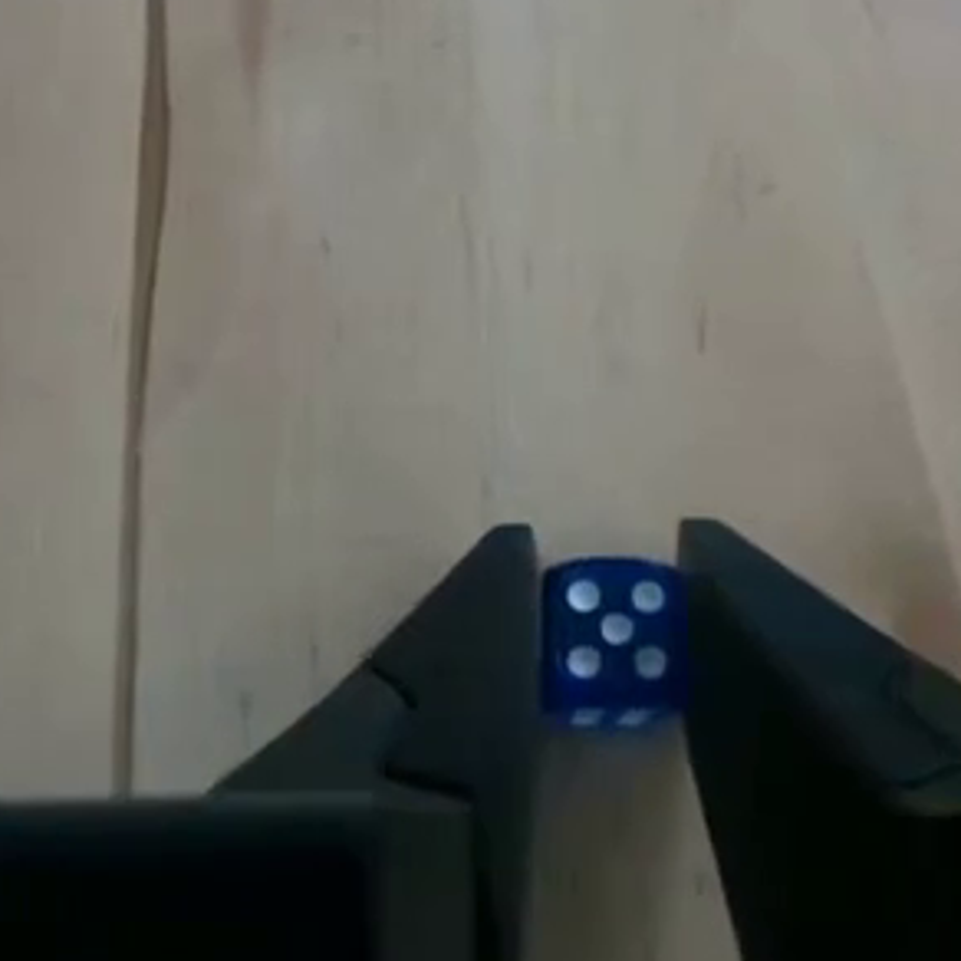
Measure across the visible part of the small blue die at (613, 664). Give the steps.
Physical span ≈ 1.6 cm
Opposite edges: (613, 557), (613, 728)
Span in the image = 728 − 557 = 171 px
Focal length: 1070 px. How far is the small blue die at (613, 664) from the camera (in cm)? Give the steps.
Distance from the camera = focal length × physical span ÷ span in the image = 1070 × 1.6 ÷ 171 = 10.0 cm
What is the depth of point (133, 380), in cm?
12.1
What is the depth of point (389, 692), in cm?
7.0
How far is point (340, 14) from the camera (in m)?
0.144
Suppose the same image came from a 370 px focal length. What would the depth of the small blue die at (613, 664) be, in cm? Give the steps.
Distance from the camera = focal length × physical span ÷ span in the image = 370 × 1.6 ÷ 171 = 3.5 cm
